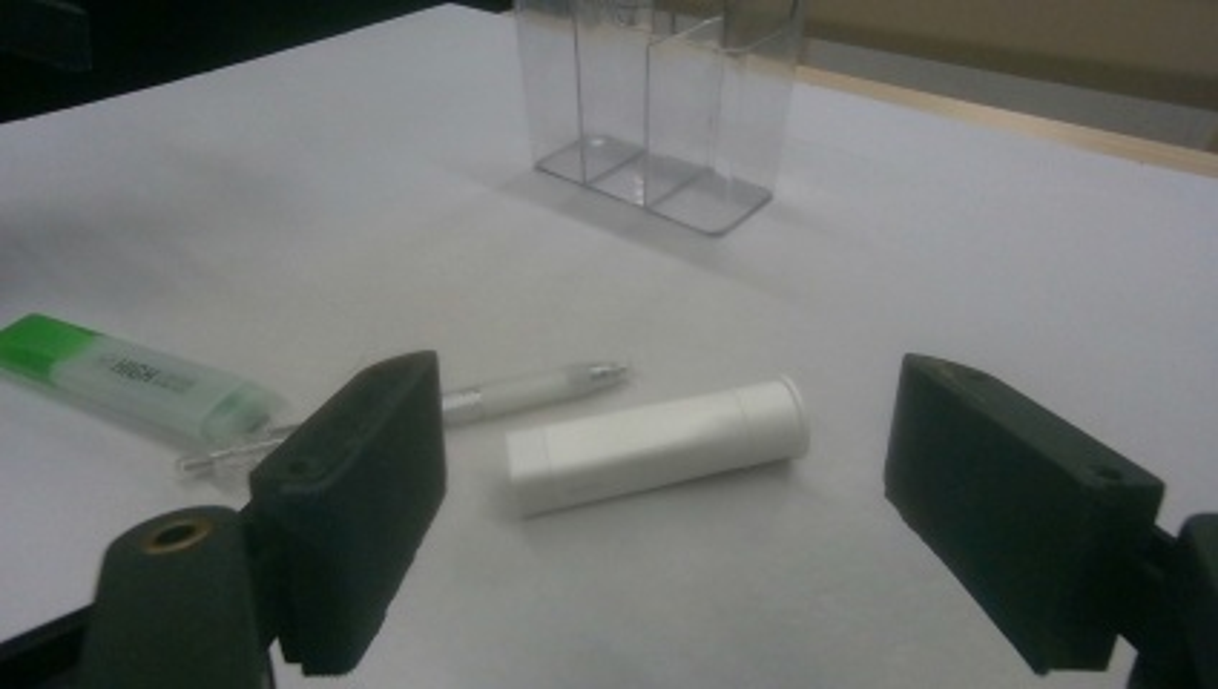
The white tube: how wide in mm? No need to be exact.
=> 24 millimeters
